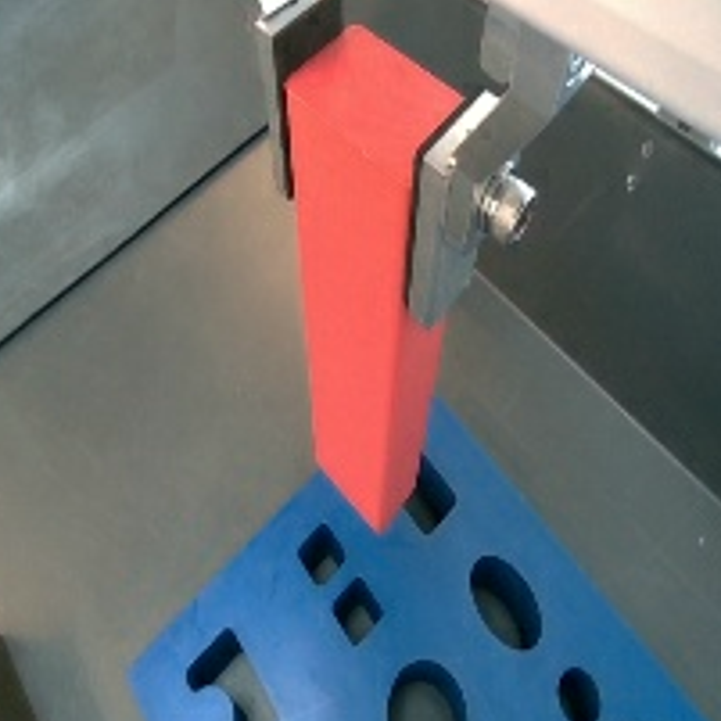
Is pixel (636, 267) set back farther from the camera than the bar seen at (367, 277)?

Yes

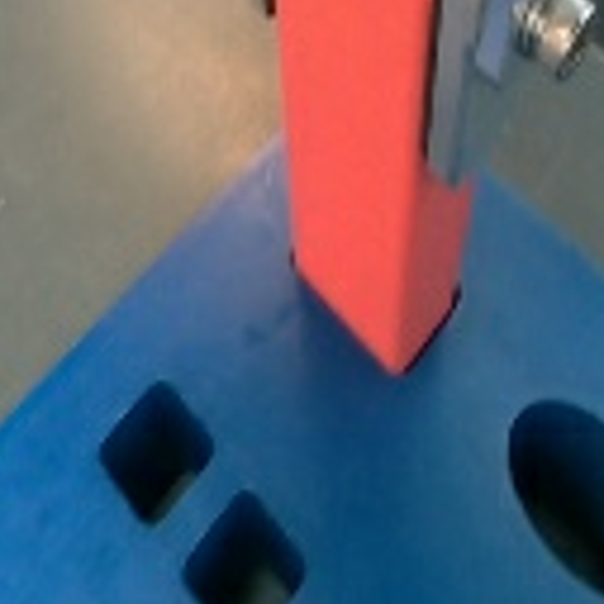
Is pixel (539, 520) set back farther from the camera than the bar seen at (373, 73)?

Yes

